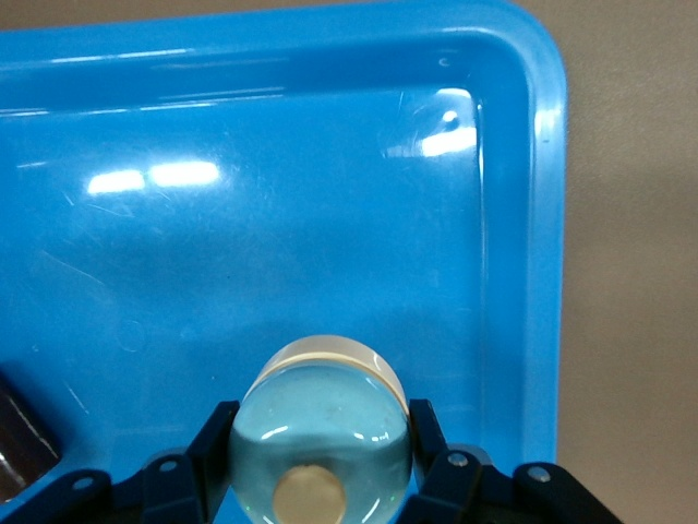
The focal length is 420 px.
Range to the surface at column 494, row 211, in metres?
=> about 0.18 metres
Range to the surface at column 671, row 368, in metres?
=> about 0.20 metres
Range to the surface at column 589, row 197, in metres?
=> about 0.19 metres
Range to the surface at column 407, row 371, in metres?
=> about 0.20 metres
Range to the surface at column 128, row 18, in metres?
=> about 0.19 metres
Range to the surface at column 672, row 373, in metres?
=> about 0.20 metres
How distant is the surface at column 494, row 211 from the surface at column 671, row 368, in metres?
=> about 0.12 metres
